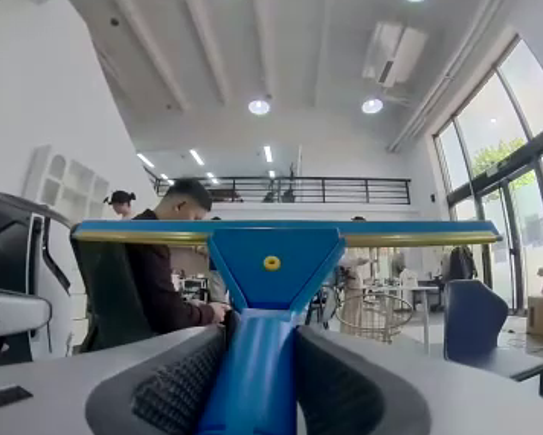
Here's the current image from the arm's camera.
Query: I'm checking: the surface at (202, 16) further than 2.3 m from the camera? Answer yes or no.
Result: yes
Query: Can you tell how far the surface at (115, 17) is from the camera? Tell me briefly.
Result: Somewhere near 3.46 m.
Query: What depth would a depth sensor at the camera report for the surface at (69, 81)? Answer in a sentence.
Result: The surface at (69, 81) sits about 1.92 m away.
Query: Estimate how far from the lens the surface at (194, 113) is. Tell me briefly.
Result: Depth: 6.51 m.
